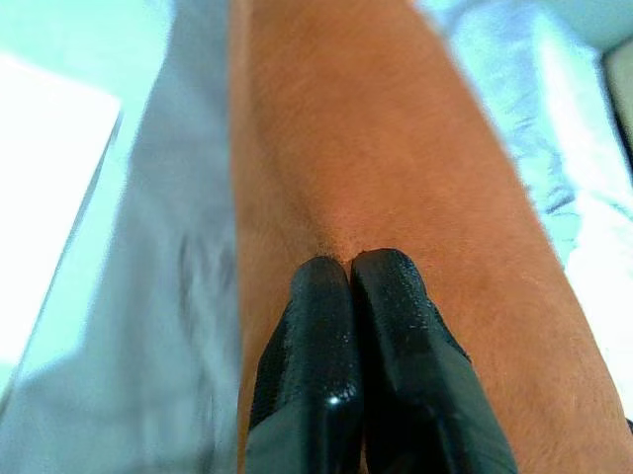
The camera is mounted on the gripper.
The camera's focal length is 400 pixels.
[request] The spot at (x=406, y=334) and the spot at (x=8, y=116): how much farther off is the second one? A rough figure will do.
[reply] 13 centimeters
[request] From where this photo was taken, how far away is the spot at (x=336, y=204)? A rough figure will do.
[reply] 11 centimeters
[request] Quick one: the spot at (x=301, y=100) or the spot at (x=7, y=116), which is farther out from the camera?
[reply] the spot at (x=7, y=116)
[request] Quick sanity check: the spot at (x=308, y=209) more than 30 centimeters out from the camera? Yes or no?
[reply] no
[request] From the camera's point of view, is the spot at (x=281, y=269) more than 4 centimeters away? Yes or no?
[reply] yes
[request] how far between the spot at (x=308, y=209) and the spot at (x=406, y=334)
A rough figure will do.
[reply] 5 centimeters
[request] Please give distance of the spot at (x=8, y=116) from the spot at (x=281, y=269). A rough figure will do.
[reply] 17 centimeters
